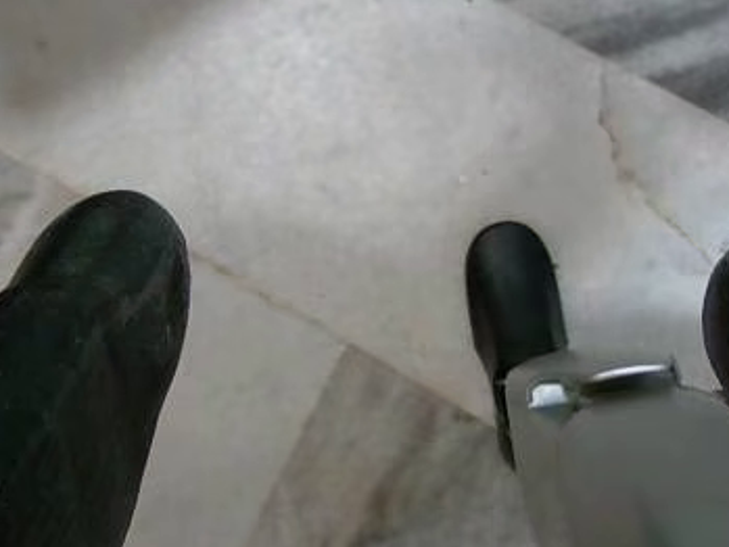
From the lens, pixel [301, 502] is about 67.6 cm away.
From the lens, pixel [494, 259] is about 63.0 cm away.
From the lens, pixel [335, 468] is about 67.3 cm away.
